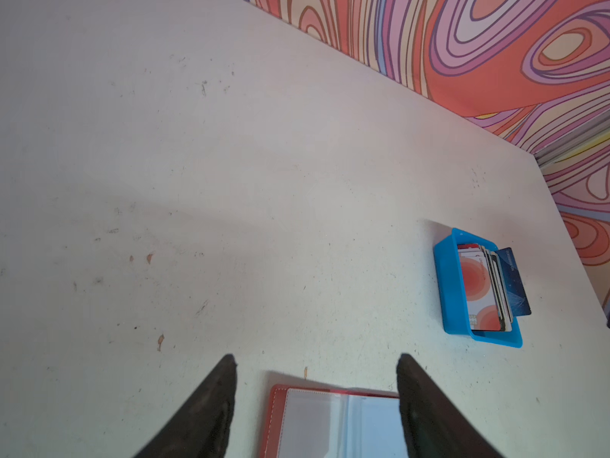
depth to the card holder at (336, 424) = 22.0 cm.
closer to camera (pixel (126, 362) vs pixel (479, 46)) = Pixel (126, 362).
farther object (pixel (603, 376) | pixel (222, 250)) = Pixel (603, 376).
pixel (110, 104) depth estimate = 26.0 cm.
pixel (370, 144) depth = 39.8 cm.
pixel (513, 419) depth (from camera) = 30.3 cm.
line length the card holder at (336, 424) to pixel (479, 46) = 64.1 cm.
